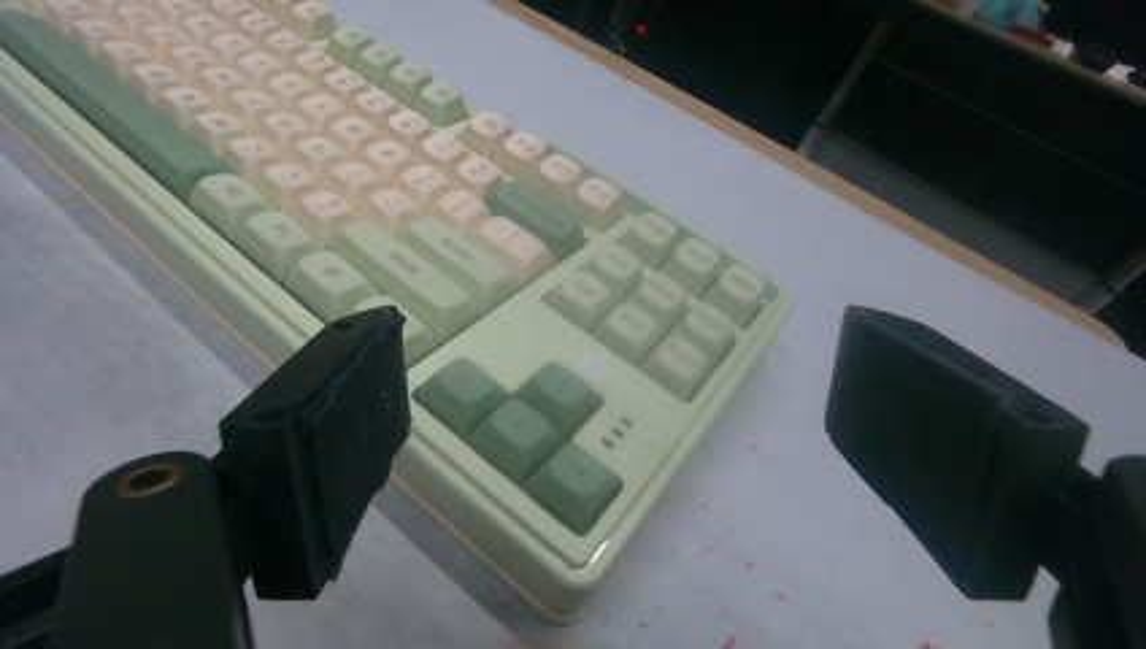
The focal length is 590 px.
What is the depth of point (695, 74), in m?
1.734
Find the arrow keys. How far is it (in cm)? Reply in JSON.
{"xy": [520, 431], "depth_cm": 14.6}
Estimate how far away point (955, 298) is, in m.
0.335
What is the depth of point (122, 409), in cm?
15.0
